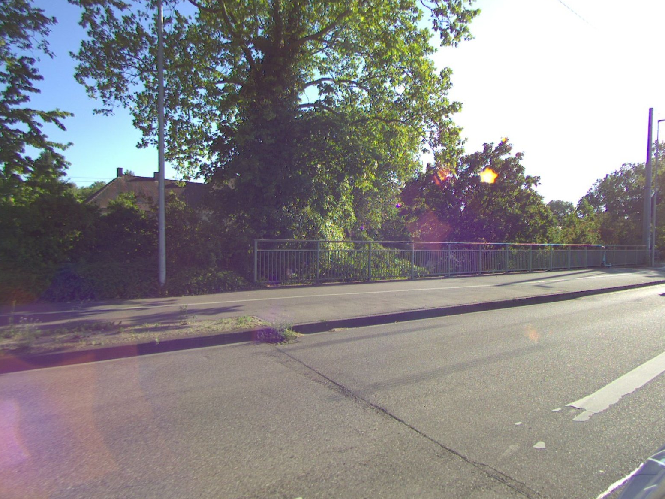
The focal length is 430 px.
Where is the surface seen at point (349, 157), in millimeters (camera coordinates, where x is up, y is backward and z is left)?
(2806, -13525, -539)

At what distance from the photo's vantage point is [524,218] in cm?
2935

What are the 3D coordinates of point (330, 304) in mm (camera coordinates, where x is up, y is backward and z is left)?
(-1139, -9136, 46)

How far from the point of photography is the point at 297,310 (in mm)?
8386

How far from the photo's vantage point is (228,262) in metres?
12.0

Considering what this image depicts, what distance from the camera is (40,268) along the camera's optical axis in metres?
9.29

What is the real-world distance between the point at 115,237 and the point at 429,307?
27.3 feet

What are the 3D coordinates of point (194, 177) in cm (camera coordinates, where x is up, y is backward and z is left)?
(241, -1460, 480)

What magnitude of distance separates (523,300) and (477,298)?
1.61 metres

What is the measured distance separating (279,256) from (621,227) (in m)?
28.2

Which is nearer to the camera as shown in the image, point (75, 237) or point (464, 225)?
point (75, 237)

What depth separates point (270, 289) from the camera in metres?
11.0

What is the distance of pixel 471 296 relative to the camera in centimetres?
1092

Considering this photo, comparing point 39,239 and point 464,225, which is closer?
point 39,239

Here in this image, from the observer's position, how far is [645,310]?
9.86 meters

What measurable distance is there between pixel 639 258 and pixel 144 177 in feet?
177

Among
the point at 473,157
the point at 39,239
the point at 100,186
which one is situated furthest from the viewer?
the point at 100,186

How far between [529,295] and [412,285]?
3139mm

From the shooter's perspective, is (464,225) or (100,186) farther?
(100,186)

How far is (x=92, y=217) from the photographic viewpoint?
1110cm

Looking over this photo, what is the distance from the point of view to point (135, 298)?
943cm

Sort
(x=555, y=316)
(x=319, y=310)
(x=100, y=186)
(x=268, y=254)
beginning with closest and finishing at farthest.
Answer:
(x=319, y=310) → (x=555, y=316) → (x=268, y=254) → (x=100, y=186)

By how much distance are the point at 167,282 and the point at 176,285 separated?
0.22 m
